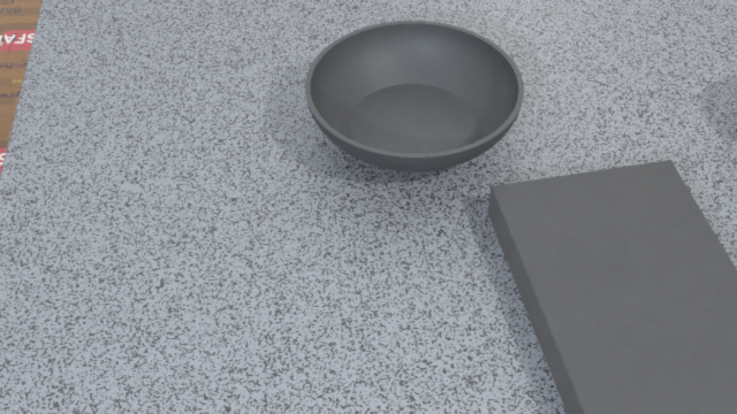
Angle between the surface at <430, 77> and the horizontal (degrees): 37
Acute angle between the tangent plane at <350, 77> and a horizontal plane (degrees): 45
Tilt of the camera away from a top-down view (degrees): 45
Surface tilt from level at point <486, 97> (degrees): 42
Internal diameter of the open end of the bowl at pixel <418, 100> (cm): 16.0
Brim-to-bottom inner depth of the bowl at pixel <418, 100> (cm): 4.0
